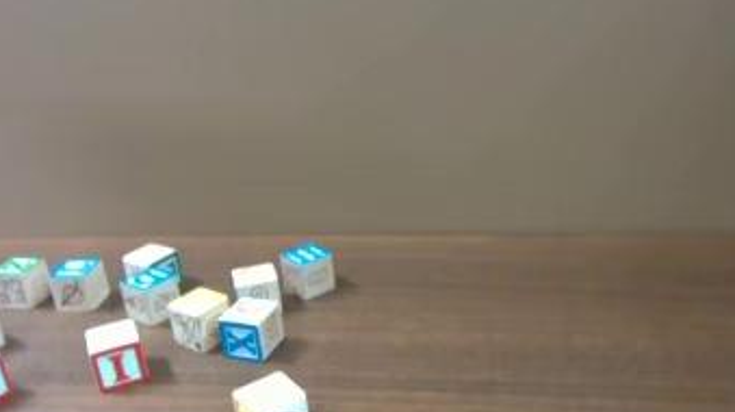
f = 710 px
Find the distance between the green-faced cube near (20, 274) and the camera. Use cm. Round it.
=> It's roughly 53 centimetres from the lens.
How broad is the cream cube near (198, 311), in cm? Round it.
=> 4 centimetres, roughly.
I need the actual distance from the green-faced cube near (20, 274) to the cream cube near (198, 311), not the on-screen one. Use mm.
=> Approximately 169 millimetres.
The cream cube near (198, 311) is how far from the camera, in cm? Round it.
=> Roughly 47 centimetres from the viewpoint.
